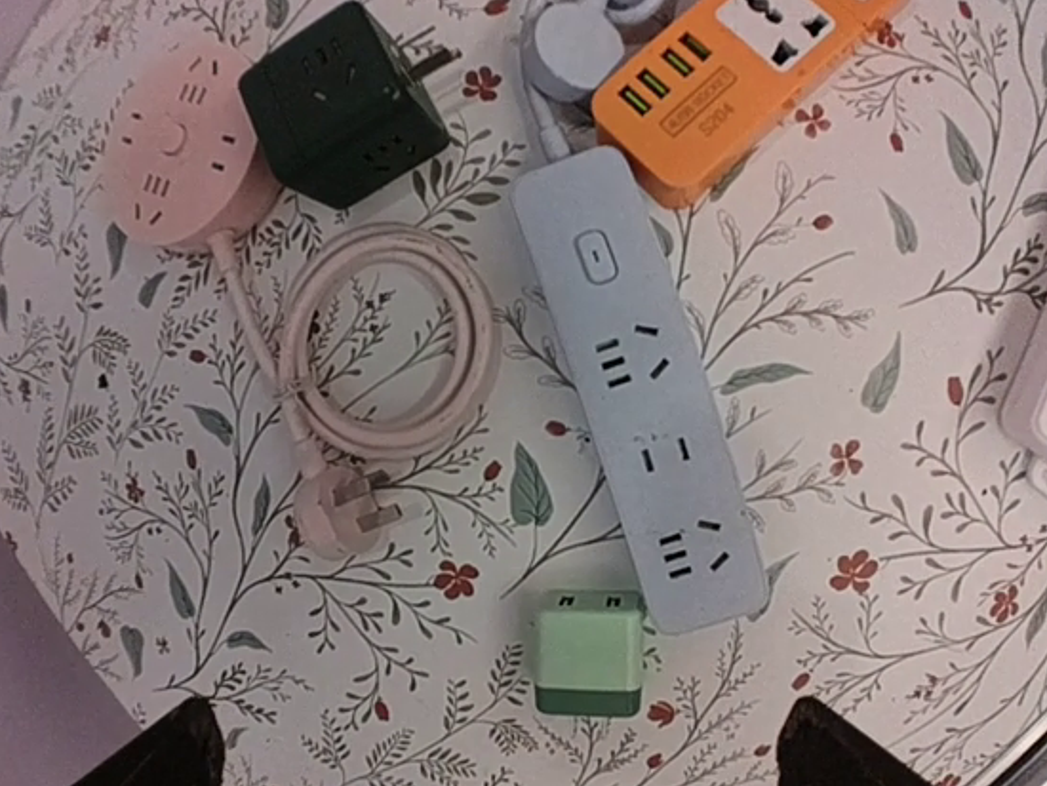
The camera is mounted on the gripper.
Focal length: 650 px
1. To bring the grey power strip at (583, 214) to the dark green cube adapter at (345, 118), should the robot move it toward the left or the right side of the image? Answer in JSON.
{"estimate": "left"}
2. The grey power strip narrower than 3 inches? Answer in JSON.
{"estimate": true}
